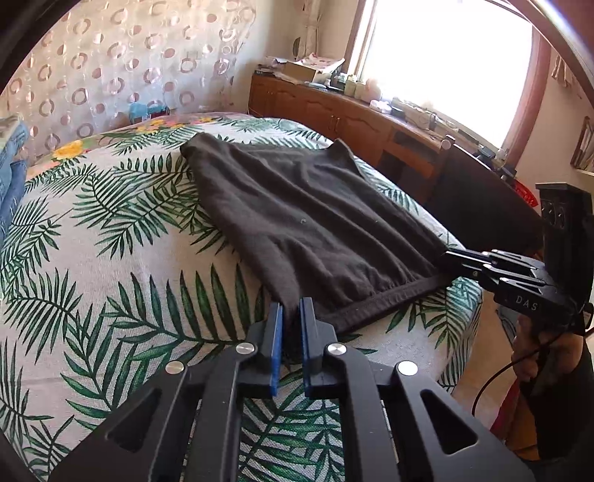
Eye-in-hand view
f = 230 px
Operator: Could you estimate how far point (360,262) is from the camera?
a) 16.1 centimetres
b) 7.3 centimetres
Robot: a)
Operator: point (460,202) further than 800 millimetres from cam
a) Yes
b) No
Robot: b)
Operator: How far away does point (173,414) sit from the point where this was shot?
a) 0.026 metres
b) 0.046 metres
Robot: b)
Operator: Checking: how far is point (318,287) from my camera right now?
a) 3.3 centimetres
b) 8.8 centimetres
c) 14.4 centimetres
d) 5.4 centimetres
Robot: c)
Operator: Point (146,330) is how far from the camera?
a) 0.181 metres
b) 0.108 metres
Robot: b)
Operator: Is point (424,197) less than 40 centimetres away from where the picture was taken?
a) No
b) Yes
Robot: a)
